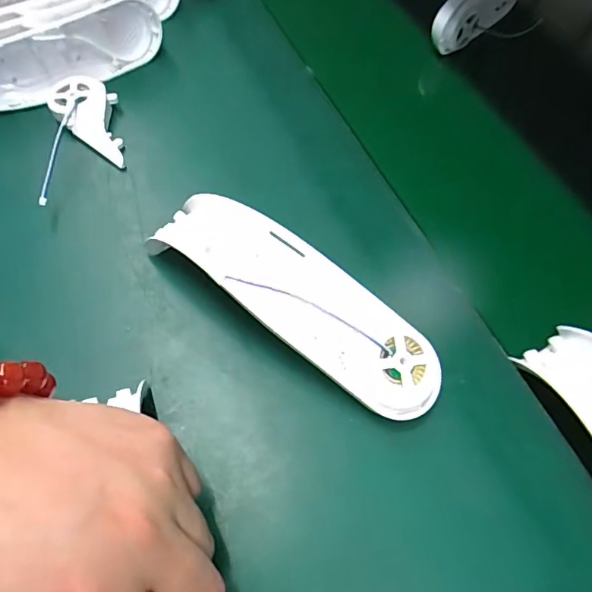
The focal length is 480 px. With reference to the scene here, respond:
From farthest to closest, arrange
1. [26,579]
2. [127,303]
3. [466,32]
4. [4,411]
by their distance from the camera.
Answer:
[466,32] → [127,303] → [4,411] → [26,579]

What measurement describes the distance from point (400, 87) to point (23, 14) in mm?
326

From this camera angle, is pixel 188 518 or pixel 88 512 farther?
pixel 188 518

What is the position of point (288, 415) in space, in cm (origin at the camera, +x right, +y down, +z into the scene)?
(-0.4, 6.6, 26.6)

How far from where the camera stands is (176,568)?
17.5cm

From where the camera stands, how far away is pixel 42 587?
150mm

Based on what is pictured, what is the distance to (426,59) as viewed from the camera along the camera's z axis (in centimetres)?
45.6

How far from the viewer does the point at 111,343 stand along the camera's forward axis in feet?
0.961

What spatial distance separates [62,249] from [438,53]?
0.373 meters

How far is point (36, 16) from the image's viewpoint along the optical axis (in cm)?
37.7

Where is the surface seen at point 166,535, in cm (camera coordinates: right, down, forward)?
(-4.7, 8.8, 17.6)

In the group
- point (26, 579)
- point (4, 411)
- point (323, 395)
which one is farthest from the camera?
point (323, 395)

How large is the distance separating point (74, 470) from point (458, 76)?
18.55 inches

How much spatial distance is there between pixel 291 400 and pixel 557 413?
152 millimetres

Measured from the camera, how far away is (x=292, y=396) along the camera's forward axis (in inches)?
10.61

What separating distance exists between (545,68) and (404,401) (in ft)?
1.315

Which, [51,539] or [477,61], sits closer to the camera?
[51,539]

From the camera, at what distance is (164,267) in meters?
0.322

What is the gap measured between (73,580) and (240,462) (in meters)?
0.114

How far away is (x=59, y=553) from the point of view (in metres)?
0.155

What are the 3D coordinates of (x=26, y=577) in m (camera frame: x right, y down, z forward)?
(-0.083, 0.087, 0.149)

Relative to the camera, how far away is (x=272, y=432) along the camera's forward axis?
0.264m

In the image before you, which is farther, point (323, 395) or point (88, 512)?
point (323, 395)
